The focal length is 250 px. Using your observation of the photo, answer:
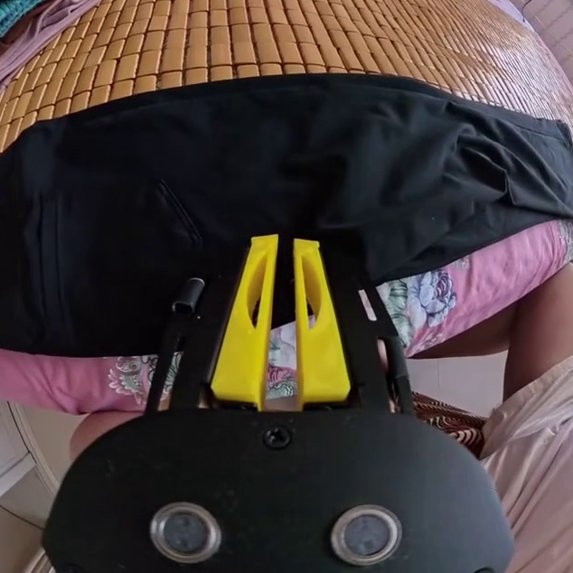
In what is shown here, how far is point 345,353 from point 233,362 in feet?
0.109

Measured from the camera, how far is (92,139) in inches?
5.98

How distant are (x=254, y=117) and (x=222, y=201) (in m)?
0.076

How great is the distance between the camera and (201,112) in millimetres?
168

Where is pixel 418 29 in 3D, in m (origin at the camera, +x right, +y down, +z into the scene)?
(0.230, -0.414, 0.241)

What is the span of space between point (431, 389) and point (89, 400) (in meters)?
1.032

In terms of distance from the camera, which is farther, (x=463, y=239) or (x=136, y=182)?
(x=463, y=239)

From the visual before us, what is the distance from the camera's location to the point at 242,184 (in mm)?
181

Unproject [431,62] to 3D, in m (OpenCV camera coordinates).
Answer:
(0.218, -0.313, 0.236)

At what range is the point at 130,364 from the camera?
179mm

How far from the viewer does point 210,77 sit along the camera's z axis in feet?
0.583

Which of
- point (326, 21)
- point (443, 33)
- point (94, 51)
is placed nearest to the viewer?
point (94, 51)

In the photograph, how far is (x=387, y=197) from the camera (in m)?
0.198

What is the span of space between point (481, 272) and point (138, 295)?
337mm

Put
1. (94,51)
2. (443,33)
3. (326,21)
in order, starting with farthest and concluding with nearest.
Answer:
(443,33), (326,21), (94,51)

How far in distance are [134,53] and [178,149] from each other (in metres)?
0.153

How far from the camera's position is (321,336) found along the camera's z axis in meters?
0.080

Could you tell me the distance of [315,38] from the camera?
199 millimetres

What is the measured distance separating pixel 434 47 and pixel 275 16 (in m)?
0.272

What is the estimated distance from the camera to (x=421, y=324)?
228 millimetres

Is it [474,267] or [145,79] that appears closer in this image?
[145,79]

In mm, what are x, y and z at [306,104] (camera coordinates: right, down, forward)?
(18, -155, 182)
